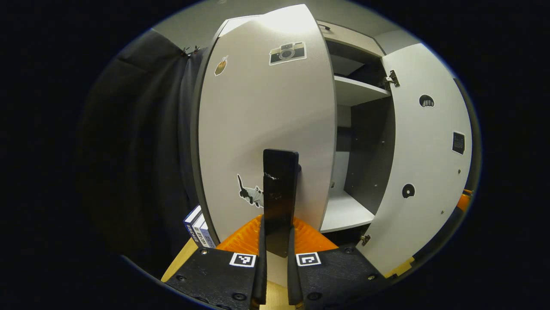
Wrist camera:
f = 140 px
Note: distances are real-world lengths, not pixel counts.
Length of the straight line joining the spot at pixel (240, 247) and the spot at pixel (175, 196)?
Around 24.0 cm.
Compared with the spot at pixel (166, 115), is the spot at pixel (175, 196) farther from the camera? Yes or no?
yes
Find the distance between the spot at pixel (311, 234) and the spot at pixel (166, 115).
About 30.9 cm apart.
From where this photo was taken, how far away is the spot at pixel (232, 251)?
It's roughly 6.7 cm from the lens.
